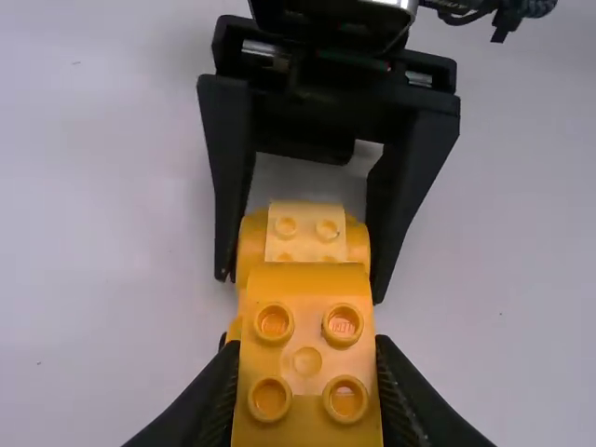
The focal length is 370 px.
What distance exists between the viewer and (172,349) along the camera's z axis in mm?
155

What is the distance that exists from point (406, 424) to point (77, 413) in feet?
0.451

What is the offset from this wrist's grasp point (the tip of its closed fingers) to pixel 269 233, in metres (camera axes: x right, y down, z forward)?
(-0.015, -0.032, 0.048)

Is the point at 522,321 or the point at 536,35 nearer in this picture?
the point at 522,321

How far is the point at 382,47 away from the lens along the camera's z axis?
130 mm

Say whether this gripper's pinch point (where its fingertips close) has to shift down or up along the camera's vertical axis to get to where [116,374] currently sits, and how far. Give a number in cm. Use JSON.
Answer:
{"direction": "down", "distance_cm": 2.6}

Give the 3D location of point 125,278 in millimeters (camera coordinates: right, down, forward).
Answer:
(-84, 24, 169)

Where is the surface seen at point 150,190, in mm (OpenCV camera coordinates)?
(-84, -20, 195)

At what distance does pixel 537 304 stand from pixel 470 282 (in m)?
0.035

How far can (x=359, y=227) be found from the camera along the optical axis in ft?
0.503

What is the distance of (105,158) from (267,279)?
0.524ft

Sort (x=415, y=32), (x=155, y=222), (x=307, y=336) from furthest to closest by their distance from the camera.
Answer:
(x=415, y=32), (x=155, y=222), (x=307, y=336)

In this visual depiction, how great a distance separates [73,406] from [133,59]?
0.217 m

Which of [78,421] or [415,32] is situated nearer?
[78,421]

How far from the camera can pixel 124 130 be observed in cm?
21.5

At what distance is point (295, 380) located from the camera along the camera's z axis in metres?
0.080

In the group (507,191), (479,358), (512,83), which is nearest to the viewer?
(479,358)

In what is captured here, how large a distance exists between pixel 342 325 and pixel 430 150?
3.41 inches

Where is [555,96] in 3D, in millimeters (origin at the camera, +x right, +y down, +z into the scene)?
(187, -98, 270)

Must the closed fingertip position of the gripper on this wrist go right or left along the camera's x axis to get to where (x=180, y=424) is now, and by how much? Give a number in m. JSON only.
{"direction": "left", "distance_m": 0.020}

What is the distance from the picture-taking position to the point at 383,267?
0.148 meters

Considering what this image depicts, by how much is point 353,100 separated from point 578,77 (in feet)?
0.829

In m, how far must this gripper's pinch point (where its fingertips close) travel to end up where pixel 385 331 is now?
0.082

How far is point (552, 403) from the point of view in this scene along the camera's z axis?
6.21 inches

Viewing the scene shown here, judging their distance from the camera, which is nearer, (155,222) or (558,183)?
(155,222)

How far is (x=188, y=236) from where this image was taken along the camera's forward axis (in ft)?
0.601

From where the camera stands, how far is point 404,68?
14.6cm
